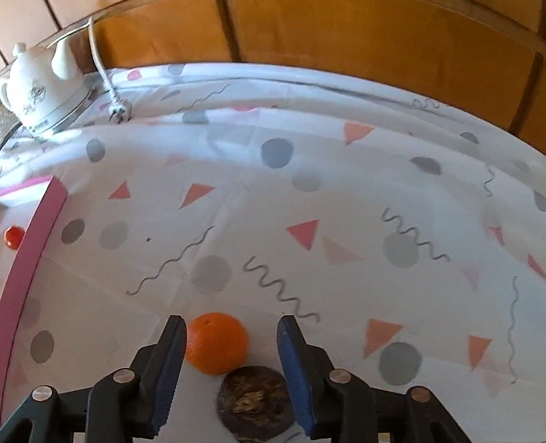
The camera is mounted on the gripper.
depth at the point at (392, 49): 26.1 cm
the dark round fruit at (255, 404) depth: 12.6 cm
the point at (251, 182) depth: 25.1 cm
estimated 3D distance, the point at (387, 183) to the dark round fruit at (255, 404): 19.9 cm
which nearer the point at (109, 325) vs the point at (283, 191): the point at (109, 325)
